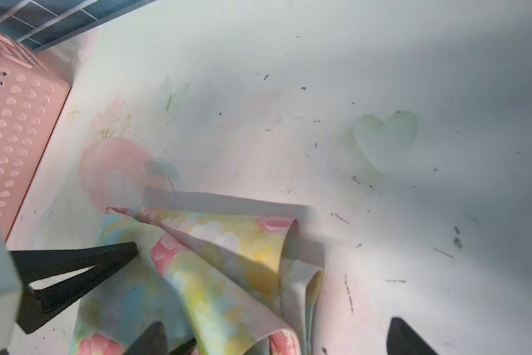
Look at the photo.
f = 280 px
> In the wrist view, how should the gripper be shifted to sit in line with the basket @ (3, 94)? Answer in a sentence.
The gripper is lined up with the basket once it moves 12.5 inches to the left and 0.5 inches up.
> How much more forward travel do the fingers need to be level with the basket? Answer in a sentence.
The remaining forward travel before the fingers are even with the basket is 11.1 inches.
